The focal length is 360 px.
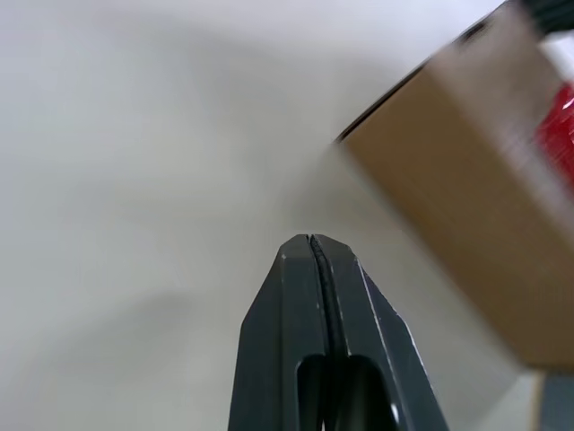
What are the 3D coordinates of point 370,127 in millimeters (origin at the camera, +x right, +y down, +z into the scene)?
(33, -35, 138)

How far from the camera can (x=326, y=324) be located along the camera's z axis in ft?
0.200

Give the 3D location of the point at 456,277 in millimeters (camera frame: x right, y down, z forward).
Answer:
(78, 27, 160)

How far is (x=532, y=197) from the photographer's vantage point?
4.91 inches

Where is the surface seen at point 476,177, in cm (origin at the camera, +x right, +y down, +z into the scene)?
(7.0, -1.5, 12.9)

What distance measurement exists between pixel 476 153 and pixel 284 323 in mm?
101

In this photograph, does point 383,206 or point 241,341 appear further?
point 383,206

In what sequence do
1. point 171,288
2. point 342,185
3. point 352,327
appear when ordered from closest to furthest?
point 352,327
point 171,288
point 342,185

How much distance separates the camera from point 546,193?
0.413ft

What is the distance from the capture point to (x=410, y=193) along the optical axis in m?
0.147

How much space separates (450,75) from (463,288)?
0.318 feet

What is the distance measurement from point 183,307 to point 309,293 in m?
0.053

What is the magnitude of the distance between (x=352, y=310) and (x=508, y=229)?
0.102 meters

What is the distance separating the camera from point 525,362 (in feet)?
0.551

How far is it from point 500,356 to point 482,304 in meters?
0.028

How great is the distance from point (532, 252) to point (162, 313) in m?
0.132

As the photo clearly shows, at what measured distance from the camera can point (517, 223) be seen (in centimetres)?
13.0

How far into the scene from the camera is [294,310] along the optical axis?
0.061m

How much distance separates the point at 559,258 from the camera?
0.126 meters

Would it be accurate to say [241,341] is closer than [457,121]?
Yes

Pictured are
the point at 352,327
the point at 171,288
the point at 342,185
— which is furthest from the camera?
the point at 342,185

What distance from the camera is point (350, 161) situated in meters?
0.161
